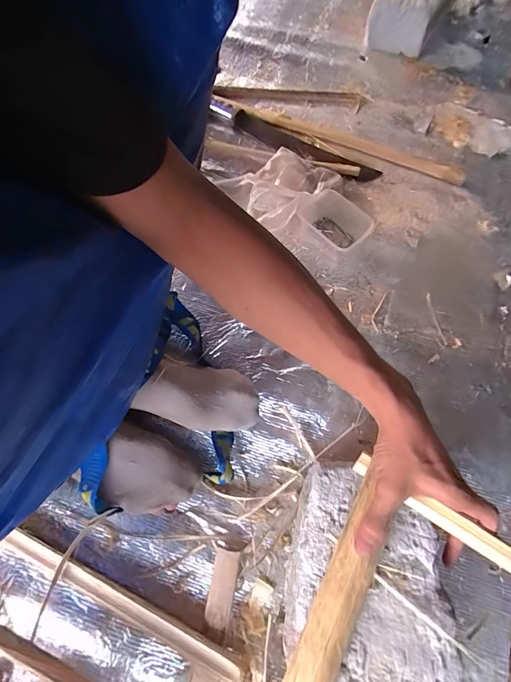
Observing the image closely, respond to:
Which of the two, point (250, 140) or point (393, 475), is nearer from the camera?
point (393, 475)

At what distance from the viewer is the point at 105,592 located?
0.377 m

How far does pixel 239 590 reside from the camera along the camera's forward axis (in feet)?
1.289

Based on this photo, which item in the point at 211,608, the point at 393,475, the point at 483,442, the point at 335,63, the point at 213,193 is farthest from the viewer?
the point at 335,63

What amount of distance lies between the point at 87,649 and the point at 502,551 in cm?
43.0

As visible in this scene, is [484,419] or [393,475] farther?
[484,419]

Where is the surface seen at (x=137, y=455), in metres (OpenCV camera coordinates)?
(-0.138, 0.135, 0.409)

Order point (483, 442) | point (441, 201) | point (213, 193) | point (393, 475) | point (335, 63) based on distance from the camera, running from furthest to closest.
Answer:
point (335, 63), point (441, 201), point (483, 442), point (393, 475), point (213, 193)

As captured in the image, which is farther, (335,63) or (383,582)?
(335,63)

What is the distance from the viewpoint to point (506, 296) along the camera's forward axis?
521 mm

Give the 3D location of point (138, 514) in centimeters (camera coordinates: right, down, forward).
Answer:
(-14.0, 20.8, 41.7)

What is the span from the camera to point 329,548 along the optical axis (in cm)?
32.7

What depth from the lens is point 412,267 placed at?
0.547 m

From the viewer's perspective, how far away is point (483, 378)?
1.538 ft

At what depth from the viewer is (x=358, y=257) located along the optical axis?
1.810 feet

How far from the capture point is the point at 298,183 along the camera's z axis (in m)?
0.567

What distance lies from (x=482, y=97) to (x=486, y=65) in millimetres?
111

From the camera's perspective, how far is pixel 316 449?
17.54 inches

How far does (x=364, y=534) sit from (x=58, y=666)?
318mm

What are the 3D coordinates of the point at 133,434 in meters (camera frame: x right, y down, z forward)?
(-0.147, 0.113, 0.420)

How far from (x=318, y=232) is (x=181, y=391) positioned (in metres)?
0.312

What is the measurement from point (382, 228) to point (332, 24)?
1.853ft

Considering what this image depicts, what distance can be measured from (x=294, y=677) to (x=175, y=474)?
0.702 feet
